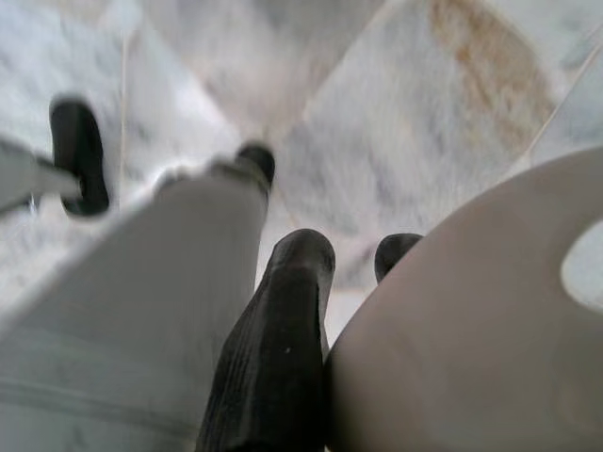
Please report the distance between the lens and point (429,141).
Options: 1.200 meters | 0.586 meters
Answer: 0.586 meters
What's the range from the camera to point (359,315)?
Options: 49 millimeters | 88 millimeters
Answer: 88 millimeters
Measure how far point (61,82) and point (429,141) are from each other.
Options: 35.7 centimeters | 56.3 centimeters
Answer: 56.3 centimeters
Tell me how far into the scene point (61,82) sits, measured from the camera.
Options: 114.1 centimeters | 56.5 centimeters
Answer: 56.5 centimeters
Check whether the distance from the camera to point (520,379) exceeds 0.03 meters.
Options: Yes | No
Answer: Yes
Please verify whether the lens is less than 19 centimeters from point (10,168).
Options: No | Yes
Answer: No
